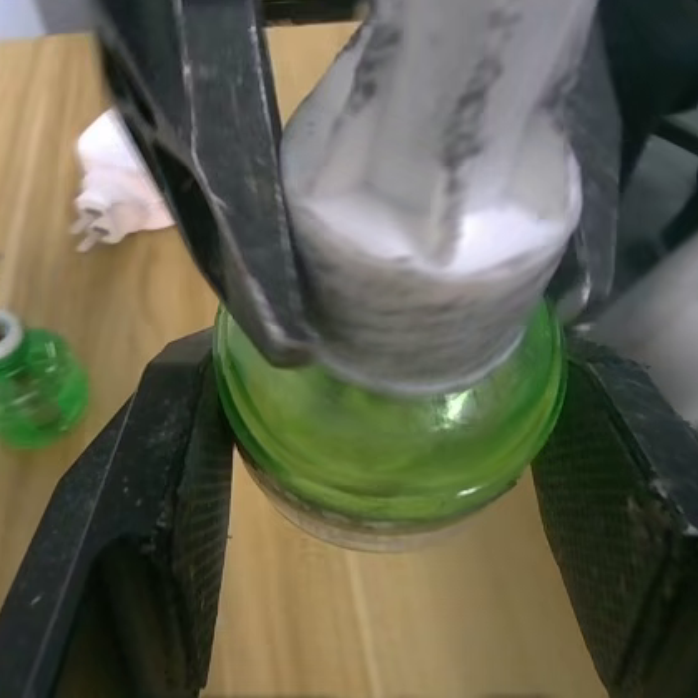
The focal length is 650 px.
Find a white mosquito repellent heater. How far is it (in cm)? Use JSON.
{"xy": [122, 188], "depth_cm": 31.9}
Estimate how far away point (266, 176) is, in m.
0.060
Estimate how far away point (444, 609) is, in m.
0.226
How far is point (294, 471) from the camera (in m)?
0.066
